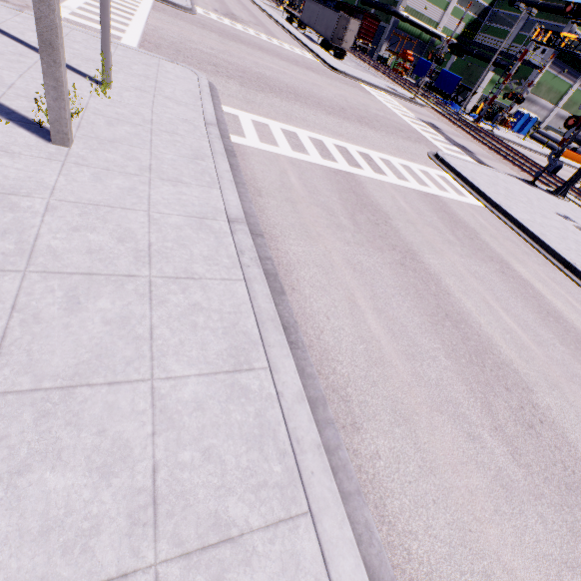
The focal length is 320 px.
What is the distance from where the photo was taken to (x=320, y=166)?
972 centimetres

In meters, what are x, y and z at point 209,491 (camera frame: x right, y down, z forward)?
(-0.68, 1.67, 2.69)

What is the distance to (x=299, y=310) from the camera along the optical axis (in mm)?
4961

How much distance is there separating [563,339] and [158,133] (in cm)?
1019

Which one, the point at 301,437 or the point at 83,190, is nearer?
the point at 301,437

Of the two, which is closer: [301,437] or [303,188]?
[301,437]

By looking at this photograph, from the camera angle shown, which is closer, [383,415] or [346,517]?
[346,517]

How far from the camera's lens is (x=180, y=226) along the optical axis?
4.98 meters

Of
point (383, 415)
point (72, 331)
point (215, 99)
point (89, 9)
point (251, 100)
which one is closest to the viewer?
point (72, 331)

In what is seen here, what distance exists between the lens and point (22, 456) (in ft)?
8.03

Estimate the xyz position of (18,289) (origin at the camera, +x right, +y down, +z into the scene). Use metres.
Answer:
(-2.84, -0.02, 3.36)

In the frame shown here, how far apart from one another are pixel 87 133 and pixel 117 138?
490mm

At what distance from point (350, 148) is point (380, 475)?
11.6 m

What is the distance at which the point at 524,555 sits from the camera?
3.49m

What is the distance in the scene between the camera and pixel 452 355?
5472mm

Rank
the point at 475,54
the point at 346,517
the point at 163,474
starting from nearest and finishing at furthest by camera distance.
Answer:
the point at 163,474 → the point at 346,517 → the point at 475,54

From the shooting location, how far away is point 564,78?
46324 millimetres

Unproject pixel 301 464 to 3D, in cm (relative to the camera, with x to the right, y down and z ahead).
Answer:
(11, 166, 307)

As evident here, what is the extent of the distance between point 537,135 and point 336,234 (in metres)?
63.4

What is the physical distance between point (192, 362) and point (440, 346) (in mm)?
4216

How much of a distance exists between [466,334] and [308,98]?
14654 mm

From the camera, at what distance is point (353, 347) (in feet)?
15.8

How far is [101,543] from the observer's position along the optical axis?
2268mm
